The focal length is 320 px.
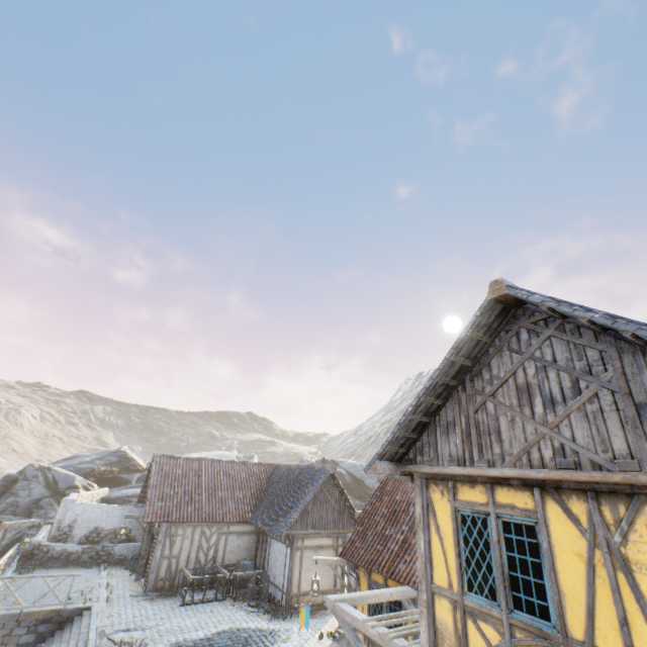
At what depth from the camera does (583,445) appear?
4441mm

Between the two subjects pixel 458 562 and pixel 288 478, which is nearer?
pixel 458 562

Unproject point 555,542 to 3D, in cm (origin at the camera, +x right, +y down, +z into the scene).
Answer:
(331, 312, 462)

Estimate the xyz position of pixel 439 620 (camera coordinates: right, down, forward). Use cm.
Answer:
(205, 525, 572)

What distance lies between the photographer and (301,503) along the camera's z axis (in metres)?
15.9

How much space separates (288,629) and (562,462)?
14.0m

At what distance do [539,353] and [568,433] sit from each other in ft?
4.12

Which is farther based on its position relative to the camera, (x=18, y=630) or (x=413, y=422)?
(x=18, y=630)

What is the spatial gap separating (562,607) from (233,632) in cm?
1306

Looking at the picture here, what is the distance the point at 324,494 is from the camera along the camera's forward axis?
16.8 m

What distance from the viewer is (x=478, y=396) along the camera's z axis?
5969 mm

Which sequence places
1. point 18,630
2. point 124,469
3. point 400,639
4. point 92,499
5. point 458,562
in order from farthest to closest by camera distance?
point 124,469 > point 92,499 > point 18,630 > point 400,639 > point 458,562

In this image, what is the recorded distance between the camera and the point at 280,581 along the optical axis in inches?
603

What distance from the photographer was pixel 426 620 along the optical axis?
594 cm

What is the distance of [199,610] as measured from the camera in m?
14.0

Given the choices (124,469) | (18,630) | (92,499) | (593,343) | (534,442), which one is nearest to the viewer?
(593,343)

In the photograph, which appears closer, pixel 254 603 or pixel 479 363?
pixel 479 363

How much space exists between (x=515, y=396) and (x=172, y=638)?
1459 centimetres

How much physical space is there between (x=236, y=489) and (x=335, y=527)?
6677 mm

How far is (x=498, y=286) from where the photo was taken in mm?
5453

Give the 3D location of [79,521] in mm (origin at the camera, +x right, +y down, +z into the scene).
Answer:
(-14752, 11942, 19547)

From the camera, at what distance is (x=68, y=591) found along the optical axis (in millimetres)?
14758

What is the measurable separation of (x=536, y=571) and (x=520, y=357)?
3153 mm
